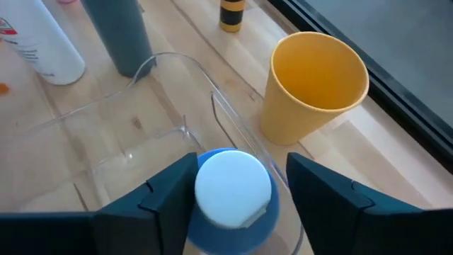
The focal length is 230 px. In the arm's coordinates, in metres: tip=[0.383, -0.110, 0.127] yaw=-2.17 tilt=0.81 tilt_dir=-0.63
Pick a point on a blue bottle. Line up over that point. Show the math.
Blue bottle: at (233, 188)
Going straight down, the gripper lands at: (247, 164)
Gap right in the picture ≈ -0.009 m
Gap up in the picture ≈ -0.016 m
Picture right, in the arm's axes = (cos(yaw), sin(yaw)) = (cos(-2.17), sin(-2.17)) = (-0.564, -0.826)
Picture up, in the arm's axes = (-sin(yaw), cos(yaw)) = (0.826, -0.564)
Move = gap right × picture right + gap up × picture up = -0.009 × (-0.564, -0.826) + (-0.016) × (0.826, -0.564) = (-0.008, 0.016) m
Goal = tip + move = (0.383, -0.110) + (-0.008, 0.016) = (0.375, -0.094) m
Distance to move = √((-0.008)² + 0.016²) = 0.018 m
Already lined up (within 0.02 m)? 0.018 < 0.02, so yes
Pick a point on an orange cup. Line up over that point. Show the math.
Orange cup: at (316, 86)
Going straight down, the gripper lands at: (247, 164)
Gap right in the picture ≈ 0.084 m
Gap up in the picture ≈ 0.106 m
Picture right, in the arm's axes = (cos(yaw), sin(yaw)) = (cos(-2.17), sin(-2.17)) = (-0.564, -0.826)
Picture up, in the arm's axes = (-sin(yaw), cos(yaw)) = (0.826, -0.564)
Move = gap right × picture right + gap up × picture up = 0.084 × (-0.564, -0.826) + 0.106 × (0.826, -0.564) = (0.040, -0.129) m
Goal = tip + move = (0.383, -0.110) + (0.040, -0.129) = (0.423, -0.239) m
Distance to move = √(0.040² + (-0.129)²) = 0.135 m
Already lined up (within 0.02 m)? 0.135 ≥ 0.02, so no
